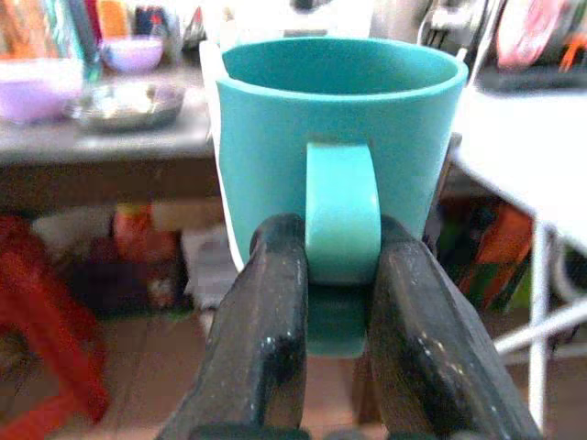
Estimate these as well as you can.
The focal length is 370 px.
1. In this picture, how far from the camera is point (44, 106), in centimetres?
around 50.2 centimetres
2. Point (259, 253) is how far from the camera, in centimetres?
around 7.4 centimetres
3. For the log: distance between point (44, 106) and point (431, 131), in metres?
around 0.569 metres
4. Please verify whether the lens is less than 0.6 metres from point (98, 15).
no
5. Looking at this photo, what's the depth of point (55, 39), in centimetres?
around 69.0 centimetres
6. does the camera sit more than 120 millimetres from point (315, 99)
no
